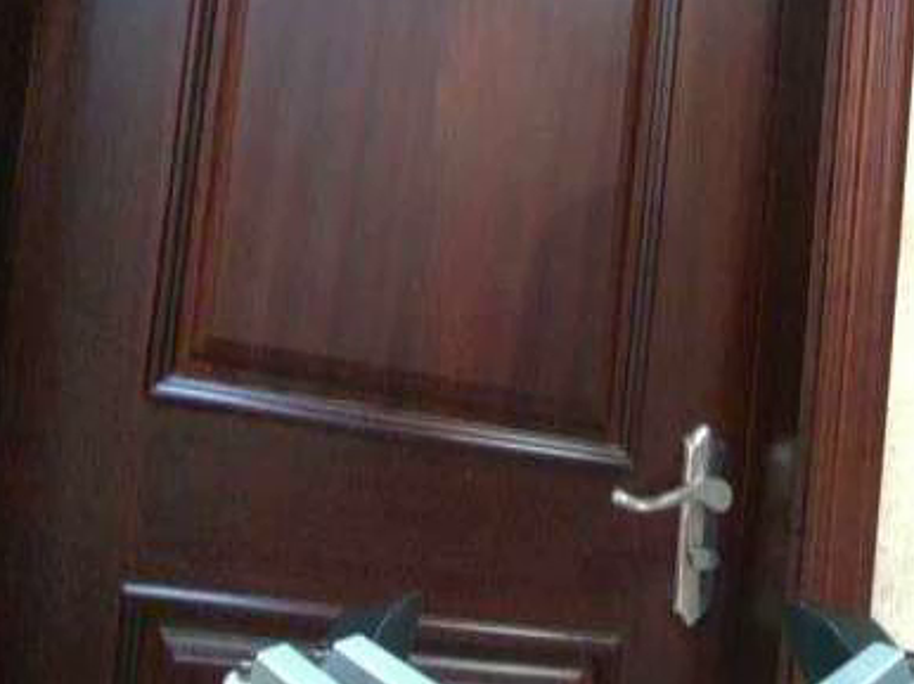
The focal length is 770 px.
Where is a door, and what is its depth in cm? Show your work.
Location: (436, 259)
Edges: (6, 335), (766, 366)
Apparent size = sqrt((766 - 6)^2 + (366 - 335)^2) = 761 px
Real size: about 66.0 cm
Distance from the camera = focal length * real size / apparent size = 770 * 66.0 / 761 = 66.8 cm
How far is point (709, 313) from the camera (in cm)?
75.2
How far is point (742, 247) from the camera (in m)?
0.762
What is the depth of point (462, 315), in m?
0.700
